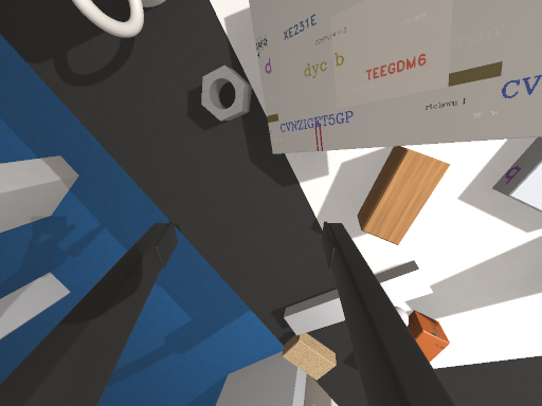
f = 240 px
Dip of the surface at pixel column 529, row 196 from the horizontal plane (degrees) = 0
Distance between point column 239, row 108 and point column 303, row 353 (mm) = 284
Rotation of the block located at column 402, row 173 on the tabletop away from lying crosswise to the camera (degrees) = 71
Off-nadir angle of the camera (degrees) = 23
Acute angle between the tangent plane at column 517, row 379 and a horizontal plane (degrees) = 0
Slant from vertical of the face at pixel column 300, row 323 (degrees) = 90
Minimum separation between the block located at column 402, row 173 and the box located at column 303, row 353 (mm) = 166
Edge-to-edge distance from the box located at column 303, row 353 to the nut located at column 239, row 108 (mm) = 259
